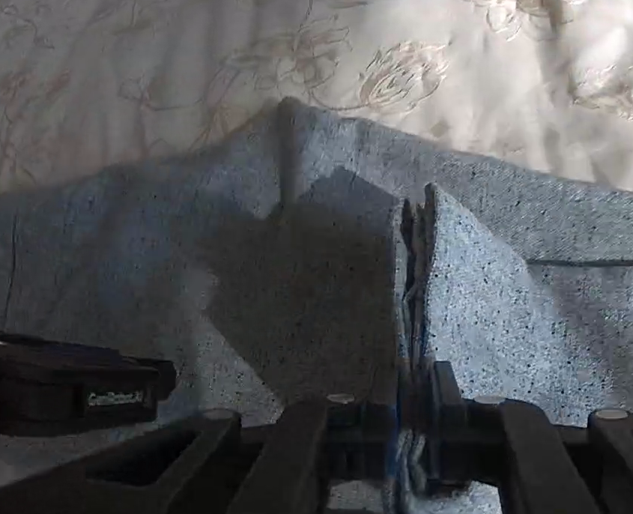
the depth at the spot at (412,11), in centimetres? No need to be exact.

roughly 34 centimetres

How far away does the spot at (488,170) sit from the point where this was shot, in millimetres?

roughly 255 millimetres

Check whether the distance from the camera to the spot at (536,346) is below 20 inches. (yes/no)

yes

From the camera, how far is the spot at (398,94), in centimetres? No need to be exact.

roughly 32 centimetres

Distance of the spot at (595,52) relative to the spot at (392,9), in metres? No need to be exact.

roughly 0.14 metres

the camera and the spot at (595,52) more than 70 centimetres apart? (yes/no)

no

